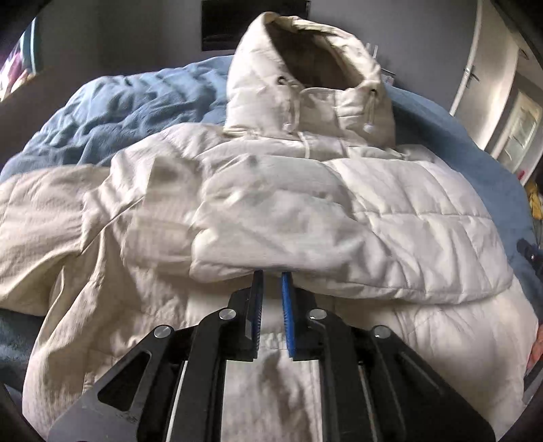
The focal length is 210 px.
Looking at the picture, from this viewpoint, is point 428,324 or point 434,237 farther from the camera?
point 434,237

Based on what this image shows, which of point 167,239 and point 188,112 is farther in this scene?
point 188,112

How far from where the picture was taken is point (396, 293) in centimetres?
12.1

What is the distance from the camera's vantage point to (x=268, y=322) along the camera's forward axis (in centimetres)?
12.7

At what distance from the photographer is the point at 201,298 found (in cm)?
13.0

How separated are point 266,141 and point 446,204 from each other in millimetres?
223

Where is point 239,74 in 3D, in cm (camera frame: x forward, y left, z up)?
(23.4, 4.5, 20.6)

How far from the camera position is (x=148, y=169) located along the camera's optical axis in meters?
0.185

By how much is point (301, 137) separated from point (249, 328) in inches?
8.58

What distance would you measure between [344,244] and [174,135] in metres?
0.229

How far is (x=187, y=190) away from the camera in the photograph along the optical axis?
14.0cm

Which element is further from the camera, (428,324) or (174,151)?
(174,151)

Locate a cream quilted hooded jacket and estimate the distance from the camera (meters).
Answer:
(305, 211), 0.140 meters

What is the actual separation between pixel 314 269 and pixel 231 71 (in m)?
0.289

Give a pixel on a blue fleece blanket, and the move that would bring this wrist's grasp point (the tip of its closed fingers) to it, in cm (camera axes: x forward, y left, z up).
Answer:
(129, 102), offset (18.0, 30.1, 29.1)

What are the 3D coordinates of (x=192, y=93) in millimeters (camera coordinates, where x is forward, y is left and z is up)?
(337, 157, 259)

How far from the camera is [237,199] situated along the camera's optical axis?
0.135 m

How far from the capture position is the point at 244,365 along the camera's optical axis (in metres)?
0.103

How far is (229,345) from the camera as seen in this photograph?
0.213 feet
